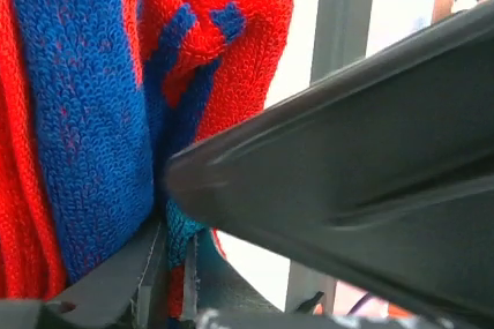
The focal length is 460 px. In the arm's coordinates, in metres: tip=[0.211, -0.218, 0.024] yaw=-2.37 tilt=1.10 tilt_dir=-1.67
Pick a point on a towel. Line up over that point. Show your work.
Towel: pixel (22, 76)
Where the gripper would land: (144, 214)
Error right in the image: about -0.054 m
Error up in the image: about 0.051 m
Image right, in the arm's axes = (cos(yaw), sin(yaw)) = (cos(-2.37), sin(-2.37)) = (-0.717, -0.697)
Image up, in the arm's axes = (-sin(yaw), cos(yaw)) = (0.697, -0.717)
Move = error right * image right + error up * image up = -0.054 * (-0.717, -0.697) + 0.051 * (0.697, -0.717) = (0.074, 0.001) m
Target = tip + move = (0.211, -0.218) + (0.074, 0.001) = (0.285, -0.217) m
Distance to move = sqrt(0.074^2 + 0.001^2) = 0.074 m
Lined up before moving (within 0.02 m)? 0.074 >= 0.02, so no
